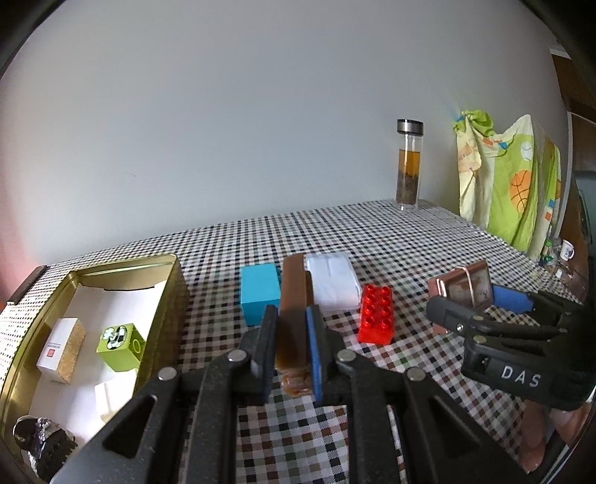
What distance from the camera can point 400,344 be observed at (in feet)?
0.586

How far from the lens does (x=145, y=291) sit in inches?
9.72

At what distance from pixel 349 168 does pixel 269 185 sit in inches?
7.21

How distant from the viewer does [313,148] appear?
1.427 feet

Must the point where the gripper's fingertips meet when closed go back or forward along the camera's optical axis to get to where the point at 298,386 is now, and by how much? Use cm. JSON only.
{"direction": "back", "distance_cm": 3.2}

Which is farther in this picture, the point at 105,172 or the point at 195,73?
the point at 105,172

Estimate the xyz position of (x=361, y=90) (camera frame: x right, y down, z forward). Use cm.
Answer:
(15.5, -36.3, 39.0)

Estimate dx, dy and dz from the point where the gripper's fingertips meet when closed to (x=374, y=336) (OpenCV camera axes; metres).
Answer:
(0.072, 0.035, 0.047)

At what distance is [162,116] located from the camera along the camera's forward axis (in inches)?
12.77

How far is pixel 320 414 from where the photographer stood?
13.1 centimetres

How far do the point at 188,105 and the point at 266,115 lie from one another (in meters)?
0.155

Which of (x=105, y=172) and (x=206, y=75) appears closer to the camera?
(x=206, y=75)

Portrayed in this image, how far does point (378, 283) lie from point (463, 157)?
0.560 m

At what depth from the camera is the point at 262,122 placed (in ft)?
1.262

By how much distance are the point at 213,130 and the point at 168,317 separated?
350 millimetres

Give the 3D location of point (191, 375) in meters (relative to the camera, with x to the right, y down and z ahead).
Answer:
(-0.038, 0.045, 0.071)

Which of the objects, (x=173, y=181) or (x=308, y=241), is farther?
(x=173, y=181)

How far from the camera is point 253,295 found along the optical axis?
20.6cm

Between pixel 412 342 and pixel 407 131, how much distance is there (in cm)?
43.5

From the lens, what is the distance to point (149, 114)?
0.313 meters

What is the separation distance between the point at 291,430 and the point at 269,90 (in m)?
0.497

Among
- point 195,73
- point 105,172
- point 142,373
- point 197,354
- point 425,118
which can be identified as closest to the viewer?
point 142,373

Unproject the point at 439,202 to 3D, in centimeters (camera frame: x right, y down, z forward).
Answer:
(46.1, -16.2, 58.7)

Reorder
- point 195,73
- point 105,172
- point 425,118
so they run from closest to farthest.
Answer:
point 195,73 → point 105,172 → point 425,118

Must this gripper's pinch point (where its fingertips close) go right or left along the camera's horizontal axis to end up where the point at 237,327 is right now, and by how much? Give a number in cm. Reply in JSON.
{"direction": "left", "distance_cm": 5.2}

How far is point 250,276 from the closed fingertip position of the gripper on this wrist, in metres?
0.111

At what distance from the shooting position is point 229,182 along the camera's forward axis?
16.81 inches
